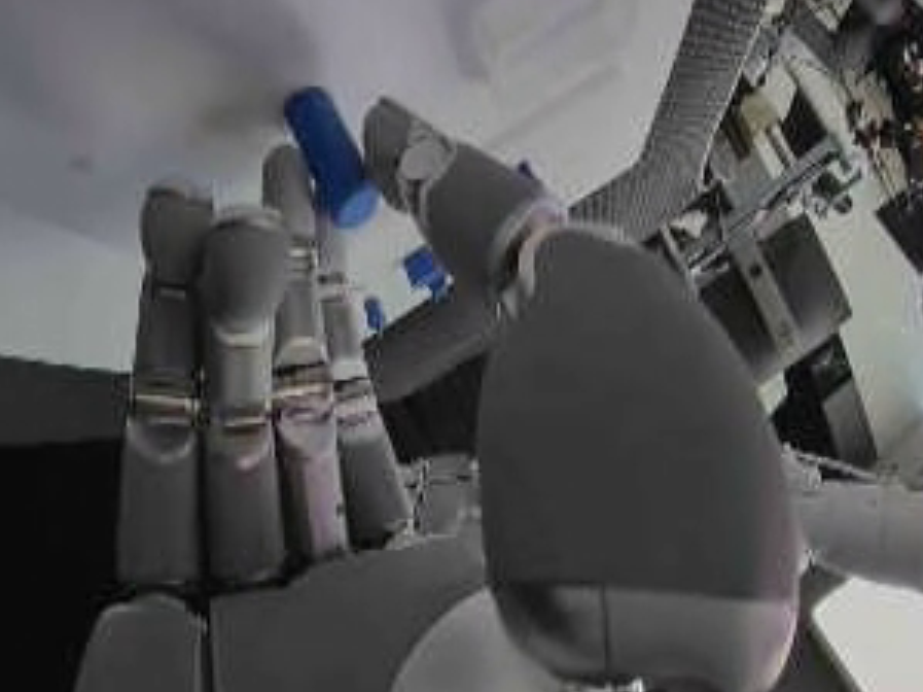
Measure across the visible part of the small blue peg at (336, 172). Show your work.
Real size ~ 4.1 cm
Edge pixels: (304, 91), (356, 223)
Size in pixels = sqrt((356 - 304)**2 + (223 - 91)**2) = 142 px
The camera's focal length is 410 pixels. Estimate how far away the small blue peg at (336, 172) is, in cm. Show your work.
Distance = focal length * real size / size in pixels = 410 * 4.1 / 142 = 11.8 cm
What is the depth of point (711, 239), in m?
1.027
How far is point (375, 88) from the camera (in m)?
0.150
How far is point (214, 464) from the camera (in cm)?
7.7
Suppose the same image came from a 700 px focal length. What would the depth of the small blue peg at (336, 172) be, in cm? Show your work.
Distance = focal length * real size / size in pixels = 700 * 4.1 / 142 = 20.2 cm
